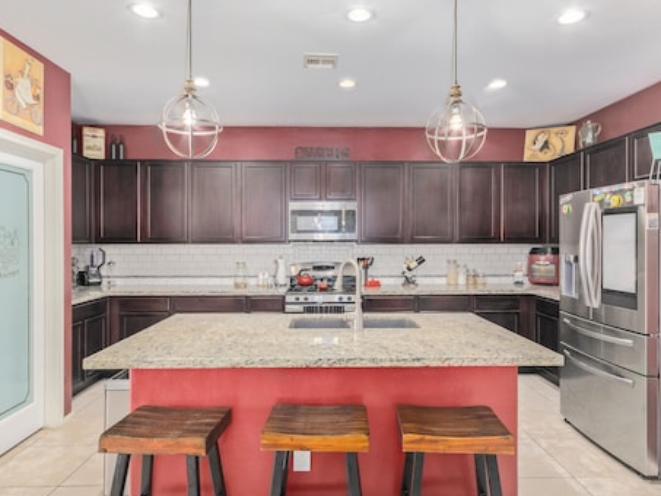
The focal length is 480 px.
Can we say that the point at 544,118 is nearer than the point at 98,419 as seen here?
No

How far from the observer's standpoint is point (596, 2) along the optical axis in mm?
2580

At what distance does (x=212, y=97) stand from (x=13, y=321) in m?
2.36

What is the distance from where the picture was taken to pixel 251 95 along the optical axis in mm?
4222

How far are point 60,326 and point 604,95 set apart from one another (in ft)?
16.0

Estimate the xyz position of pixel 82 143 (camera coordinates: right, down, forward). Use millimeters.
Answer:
(-2637, -1110, 5098)

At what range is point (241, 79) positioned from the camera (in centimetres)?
382

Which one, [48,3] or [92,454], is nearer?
[48,3]

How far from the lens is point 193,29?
2.93 metres

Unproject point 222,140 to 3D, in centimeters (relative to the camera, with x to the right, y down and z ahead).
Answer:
(-120, -119, 531)

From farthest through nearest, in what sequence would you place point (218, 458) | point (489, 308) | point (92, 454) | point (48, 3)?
point (489, 308), point (92, 454), point (48, 3), point (218, 458)

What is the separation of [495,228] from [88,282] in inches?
175

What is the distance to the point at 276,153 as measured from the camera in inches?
210

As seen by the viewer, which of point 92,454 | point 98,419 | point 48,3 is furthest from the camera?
point 98,419

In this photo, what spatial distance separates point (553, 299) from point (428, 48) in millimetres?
2536

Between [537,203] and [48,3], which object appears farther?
[537,203]

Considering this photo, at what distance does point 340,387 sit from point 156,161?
3.74m

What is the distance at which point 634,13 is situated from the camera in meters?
2.71

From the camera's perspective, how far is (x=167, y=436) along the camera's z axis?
6.07 feet

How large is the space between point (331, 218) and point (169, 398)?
3112 millimetres

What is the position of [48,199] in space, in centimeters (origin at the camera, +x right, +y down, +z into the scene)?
(-208, -36, 355)

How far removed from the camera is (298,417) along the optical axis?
1.98 metres

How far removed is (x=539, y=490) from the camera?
2654 millimetres
